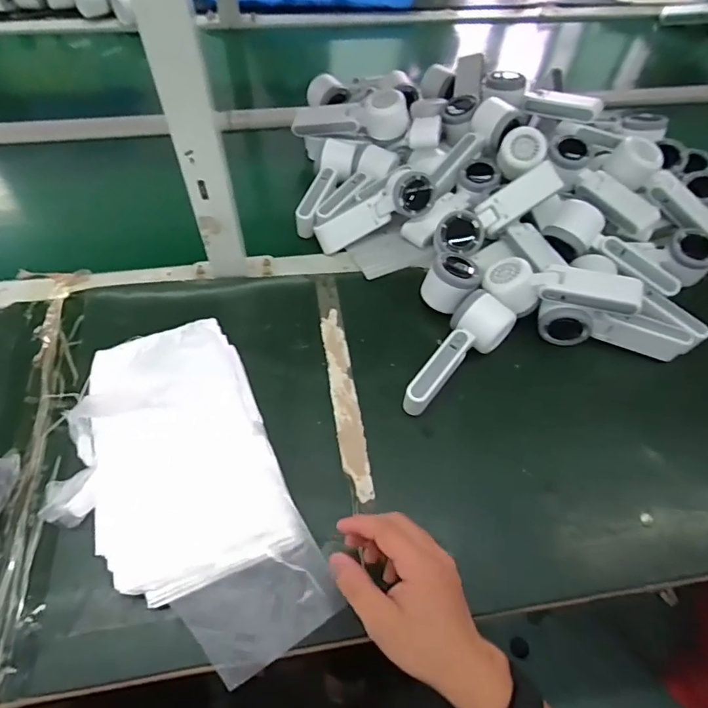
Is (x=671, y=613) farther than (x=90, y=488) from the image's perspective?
Yes

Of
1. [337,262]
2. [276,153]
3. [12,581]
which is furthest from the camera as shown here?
[276,153]

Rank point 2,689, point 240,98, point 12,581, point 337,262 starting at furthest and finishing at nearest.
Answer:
point 240,98, point 337,262, point 12,581, point 2,689

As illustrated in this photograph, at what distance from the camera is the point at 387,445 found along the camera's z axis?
0.511 m

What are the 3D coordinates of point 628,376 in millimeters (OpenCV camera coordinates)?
(321, 26, 571)

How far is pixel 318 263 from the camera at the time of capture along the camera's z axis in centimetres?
62.9

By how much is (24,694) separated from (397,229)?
610 mm

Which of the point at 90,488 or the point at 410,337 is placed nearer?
the point at 90,488

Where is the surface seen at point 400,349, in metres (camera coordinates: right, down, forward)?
(0.054, -0.006, 0.565)

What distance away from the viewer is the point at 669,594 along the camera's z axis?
1103 millimetres

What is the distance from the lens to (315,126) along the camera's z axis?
0.711m

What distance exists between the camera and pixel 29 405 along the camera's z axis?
515 millimetres

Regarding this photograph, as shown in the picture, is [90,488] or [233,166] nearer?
[90,488]

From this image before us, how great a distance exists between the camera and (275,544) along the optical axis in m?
0.411

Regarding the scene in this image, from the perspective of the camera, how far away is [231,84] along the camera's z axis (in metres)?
1.046

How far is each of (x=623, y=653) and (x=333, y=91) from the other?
4.339 ft

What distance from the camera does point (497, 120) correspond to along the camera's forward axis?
0.666 meters

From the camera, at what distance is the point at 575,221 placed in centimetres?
59.8

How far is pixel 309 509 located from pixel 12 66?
1.625 m

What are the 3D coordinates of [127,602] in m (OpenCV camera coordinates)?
(-0.195, 0.213, 0.419)

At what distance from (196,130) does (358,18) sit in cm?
78.4

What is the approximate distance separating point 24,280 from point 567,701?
131.6cm

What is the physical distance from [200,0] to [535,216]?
885mm
